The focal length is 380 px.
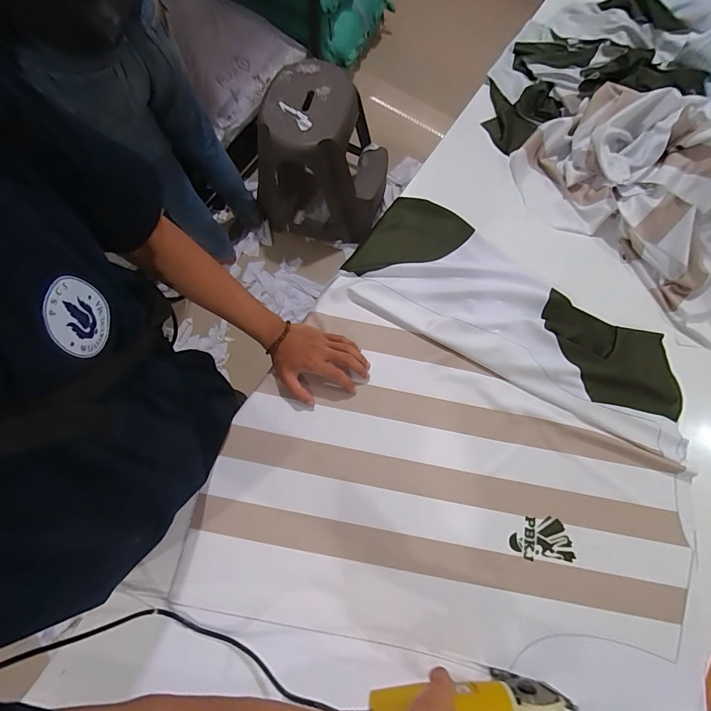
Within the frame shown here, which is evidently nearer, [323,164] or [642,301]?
[642,301]

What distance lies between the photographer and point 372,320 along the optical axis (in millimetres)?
661

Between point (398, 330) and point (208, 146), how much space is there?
1018 mm

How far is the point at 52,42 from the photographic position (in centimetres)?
67.7

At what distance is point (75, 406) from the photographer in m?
0.273

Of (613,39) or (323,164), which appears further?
(323,164)

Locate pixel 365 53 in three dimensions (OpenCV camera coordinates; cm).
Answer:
(4.7, -142.7, 177.8)

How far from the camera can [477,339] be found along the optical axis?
64.3cm

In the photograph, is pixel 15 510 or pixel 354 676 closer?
pixel 15 510

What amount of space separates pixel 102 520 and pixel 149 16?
964mm

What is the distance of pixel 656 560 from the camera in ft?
1.869

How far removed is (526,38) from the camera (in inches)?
32.86

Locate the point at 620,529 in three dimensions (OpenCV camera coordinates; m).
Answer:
(0.409, 0.268, 0.580)

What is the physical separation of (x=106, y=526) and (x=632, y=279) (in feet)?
2.846

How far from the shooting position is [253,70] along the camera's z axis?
1484 mm

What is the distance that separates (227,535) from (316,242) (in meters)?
1.239

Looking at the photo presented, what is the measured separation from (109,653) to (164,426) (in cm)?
33.8

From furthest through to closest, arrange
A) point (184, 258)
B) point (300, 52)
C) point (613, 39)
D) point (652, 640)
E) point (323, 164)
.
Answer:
point (300, 52)
point (323, 164)
point (613, 39)
point (652, 640)
point (184, 258)

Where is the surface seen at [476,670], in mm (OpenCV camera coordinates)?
(166, 434, 519)

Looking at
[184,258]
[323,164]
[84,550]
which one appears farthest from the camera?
[323,164]

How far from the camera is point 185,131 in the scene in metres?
1.166

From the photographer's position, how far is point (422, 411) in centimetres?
61.8

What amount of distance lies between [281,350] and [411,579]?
392mm
